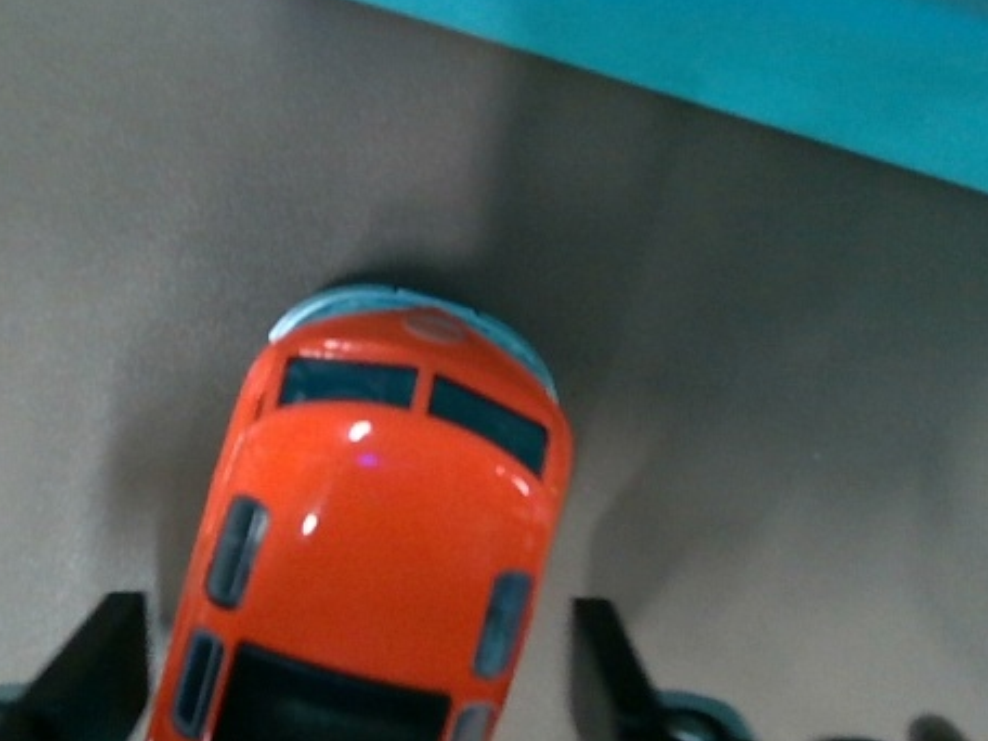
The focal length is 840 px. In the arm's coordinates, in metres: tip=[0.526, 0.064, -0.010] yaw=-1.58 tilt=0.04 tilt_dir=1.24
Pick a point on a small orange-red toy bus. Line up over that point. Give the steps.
Small orange-red toy bus: at (365, 616)
Where the gripper would land: (366, 624)
Error right in the picture ~ 0.007 m
Error up in the picture ~ 0.029 m
Picture right, in the arm's axes = (cos(yaw), sin(yaw)) = (cos(-1.58), sin(-1.58)) = (-0.009, -1.000)
Picture up, in the arm's axes = (-sin(yaw), cos(yaw)) = (1.000, -0.009)
Move = error right * picture right + error up * picture up = 0.007 * (-0.009, -1.000) + 0.029 * (1.000, -0.009) = (0.029, -0.007) m
Target = tip + move = (0.526, 0.064) + (0.029, -0.007) = (0.555, 0.057) m
Distance to move = sqrt(0.029**2 + (-0.007)**2) = 0.030 m
Lined up to begin with (within 0.02 m)? 0.030 >= 0.02, so no
